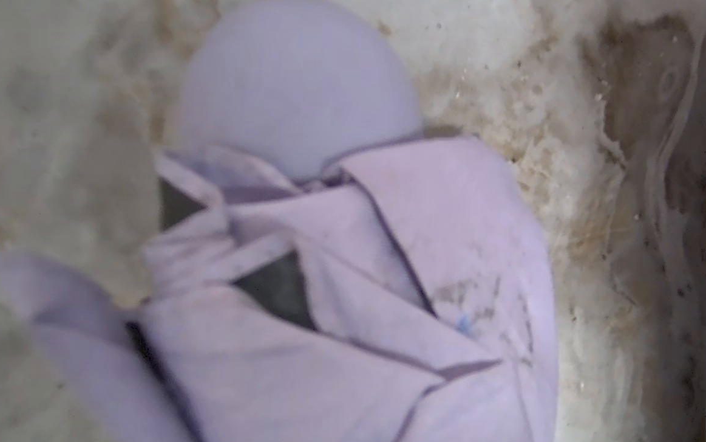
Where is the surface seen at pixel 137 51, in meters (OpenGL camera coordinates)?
(-0.044, 0.032, -0.100)

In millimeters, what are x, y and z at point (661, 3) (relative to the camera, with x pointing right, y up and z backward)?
(83, 54, -108)

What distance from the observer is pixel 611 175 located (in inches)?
4.15

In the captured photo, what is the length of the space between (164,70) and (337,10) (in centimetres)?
4.0

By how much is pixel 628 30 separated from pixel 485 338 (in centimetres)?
9.1

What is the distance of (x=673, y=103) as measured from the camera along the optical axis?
0.107 metres

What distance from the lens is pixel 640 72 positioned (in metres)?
0.107

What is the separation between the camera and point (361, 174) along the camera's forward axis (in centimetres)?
7.9

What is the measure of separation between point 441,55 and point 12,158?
9.5 cm

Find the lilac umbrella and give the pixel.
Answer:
[341, 354]

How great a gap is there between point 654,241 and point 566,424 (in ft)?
0.180

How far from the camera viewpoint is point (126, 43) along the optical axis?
0.329 ft

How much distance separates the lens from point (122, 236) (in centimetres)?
9.9

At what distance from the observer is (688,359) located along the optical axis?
0.343ft

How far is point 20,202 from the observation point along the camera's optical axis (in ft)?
0.321
